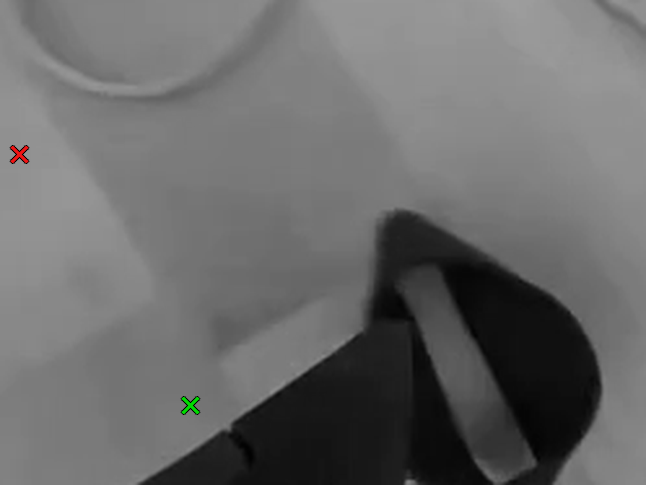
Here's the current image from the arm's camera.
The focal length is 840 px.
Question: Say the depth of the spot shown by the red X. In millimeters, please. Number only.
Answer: 155

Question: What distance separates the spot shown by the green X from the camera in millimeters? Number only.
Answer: 158

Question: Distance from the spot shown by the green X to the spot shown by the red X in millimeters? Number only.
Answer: 52

